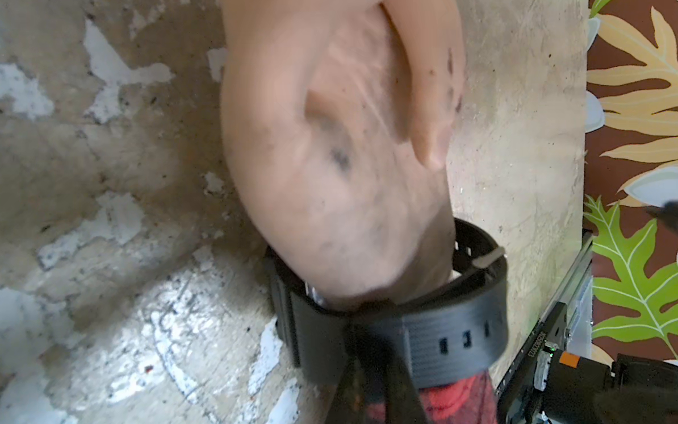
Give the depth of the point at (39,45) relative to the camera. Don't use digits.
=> nine centimetres
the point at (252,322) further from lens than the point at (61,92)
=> yes
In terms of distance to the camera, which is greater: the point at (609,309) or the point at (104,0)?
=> the point at (609,309)
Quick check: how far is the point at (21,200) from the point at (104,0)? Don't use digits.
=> five centimetres
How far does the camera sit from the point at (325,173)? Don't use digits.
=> eight centimetres
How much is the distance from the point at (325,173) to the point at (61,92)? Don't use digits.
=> seven centimetres
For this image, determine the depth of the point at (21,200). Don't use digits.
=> ten centimetres
